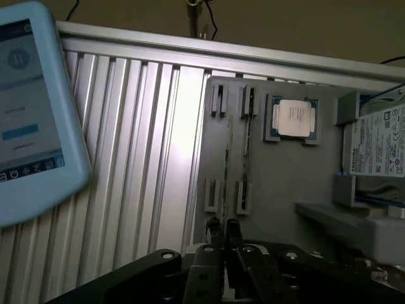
What's the camera's distance to the tray at (285,184)? A rough figure will do. Write numbers in words.
Answer: twenty-nine centimetres
What's the camera's distance to the processor chip at (293,119)? A rough figure will do. Write numbers in words.
Answer: twenty-nine centimetres
What's the camera's distance to the spot at (178,71)? A rough figure will do. Write numbers in words.
Answer: thirty-one centimetres
What's the camera's distance to the white-labelled drive at (379,139)? A rough figure will do. Write numbers in words.
Answer: twenty-three centimetres
What's the camera's distance to the pendant at (31,114)? A rough figure will do. Write numbers in words.
Answer: twenty-six centimetres
